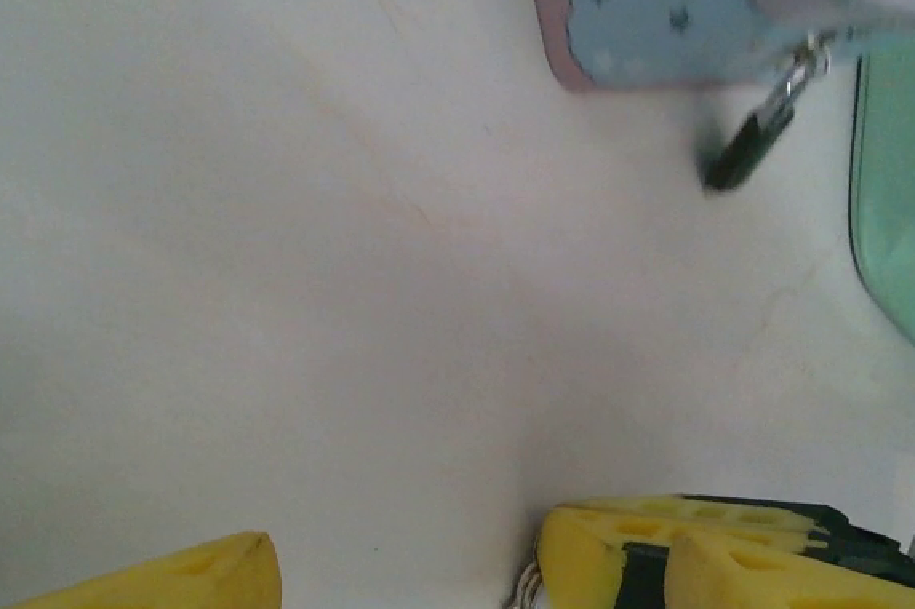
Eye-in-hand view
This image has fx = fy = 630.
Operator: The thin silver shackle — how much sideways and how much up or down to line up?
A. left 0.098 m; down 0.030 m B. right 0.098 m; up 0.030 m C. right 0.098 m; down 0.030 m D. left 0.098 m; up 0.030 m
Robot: B.
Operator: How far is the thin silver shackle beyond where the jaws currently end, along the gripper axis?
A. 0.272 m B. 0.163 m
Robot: B.
